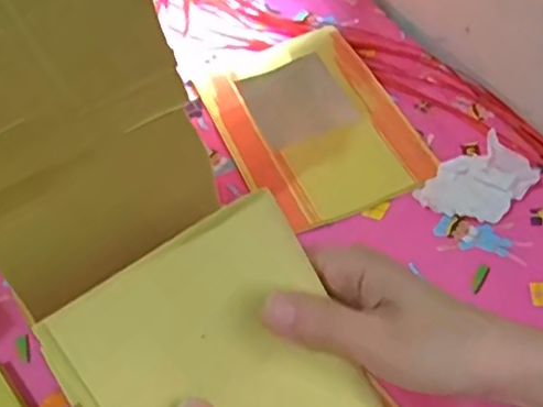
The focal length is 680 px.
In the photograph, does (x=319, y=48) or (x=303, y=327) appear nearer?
(x=303, y=327)

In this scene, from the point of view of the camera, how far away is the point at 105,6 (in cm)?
38.3

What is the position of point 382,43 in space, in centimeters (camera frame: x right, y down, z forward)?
(11.5, -16.6, 70.2)

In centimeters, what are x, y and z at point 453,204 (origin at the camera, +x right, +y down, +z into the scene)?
(14.9, 0.0, 55.1)

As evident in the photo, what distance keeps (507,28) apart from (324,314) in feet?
1.325

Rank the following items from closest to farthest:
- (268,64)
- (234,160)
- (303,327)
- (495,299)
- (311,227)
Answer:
(303,327), (495,299), (311,227), (234,160), (268,64)

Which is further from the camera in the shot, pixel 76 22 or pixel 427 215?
pixel 427 215

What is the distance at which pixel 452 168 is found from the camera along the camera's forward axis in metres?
0.561

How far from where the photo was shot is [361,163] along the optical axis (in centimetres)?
59.6

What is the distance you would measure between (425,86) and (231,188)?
0.218 meters

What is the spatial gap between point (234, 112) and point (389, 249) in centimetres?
21.3

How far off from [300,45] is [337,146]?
14.2 centimetres

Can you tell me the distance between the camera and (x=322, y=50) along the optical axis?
69.5 cm

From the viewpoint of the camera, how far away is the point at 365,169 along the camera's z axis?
59.0 cm

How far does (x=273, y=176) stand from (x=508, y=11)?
9.75 inches

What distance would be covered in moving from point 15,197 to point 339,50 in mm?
381

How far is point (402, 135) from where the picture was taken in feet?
2.018

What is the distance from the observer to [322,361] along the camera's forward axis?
29.8 centimetres

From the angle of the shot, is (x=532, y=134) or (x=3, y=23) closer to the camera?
(x=3, y=23)

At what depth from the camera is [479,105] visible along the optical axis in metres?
0.628

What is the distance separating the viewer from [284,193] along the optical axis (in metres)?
0.583

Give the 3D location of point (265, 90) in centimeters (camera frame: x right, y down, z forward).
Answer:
(-0.5, -11.1, 67.2)

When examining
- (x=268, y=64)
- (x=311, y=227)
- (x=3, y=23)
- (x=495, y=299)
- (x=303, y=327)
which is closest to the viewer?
(x=303, y=327)
